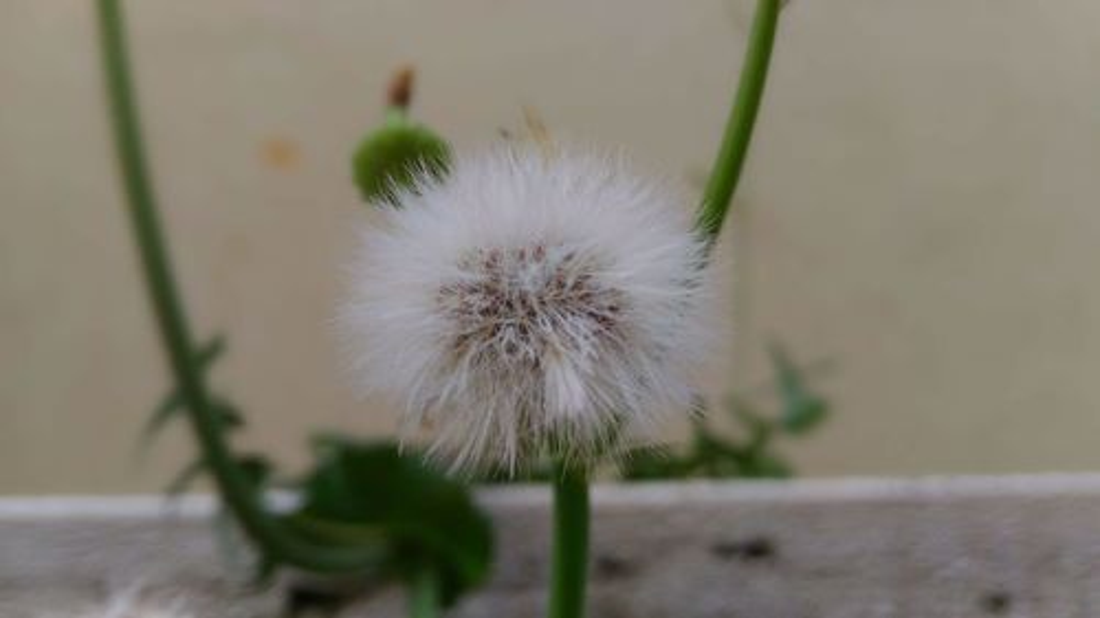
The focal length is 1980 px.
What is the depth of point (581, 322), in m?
0.15
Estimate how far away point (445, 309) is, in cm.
15.4
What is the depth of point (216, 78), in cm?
30.4
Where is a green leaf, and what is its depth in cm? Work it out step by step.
Location: (397, 511)
Edge pixels: (313, 471), (489, 559)
Size in pixels = √((489 - 313)² + (559 - 471)²) = 197 px
Physical size ≈ 2.0 cm
Depth = focal length · physical size / size in pixels = 1980 · 2.0 / 197 = 20.1 cm
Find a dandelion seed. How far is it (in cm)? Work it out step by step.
Location: (531, 309)
Edge pixels: (346, 326), (702, 287)
Size in pixels = √((702 - 346)² + (326 - 287)²) = 358 px
Physical size ≈ 2.8 cm
Depth = focal length · physical size / size in pixels = 1980 · 2.8 / 358 = 15.5 cm
